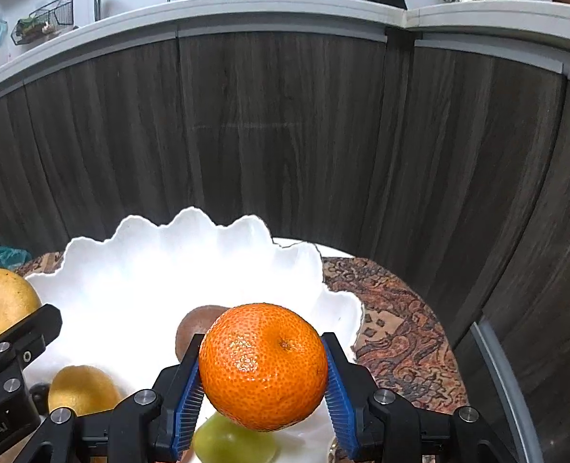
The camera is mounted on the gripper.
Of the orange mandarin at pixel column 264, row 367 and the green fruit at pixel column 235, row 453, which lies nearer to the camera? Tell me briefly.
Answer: Looks like the orange mandarin.
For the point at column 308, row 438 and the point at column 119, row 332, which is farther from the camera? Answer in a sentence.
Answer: The point at column 119, row 332 is further away.
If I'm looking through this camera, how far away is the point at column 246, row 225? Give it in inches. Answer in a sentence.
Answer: The camera is 10.4 inches from the point at column 246, row 225.
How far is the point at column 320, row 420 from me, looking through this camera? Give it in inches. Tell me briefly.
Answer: Roughly 5.8 inches.
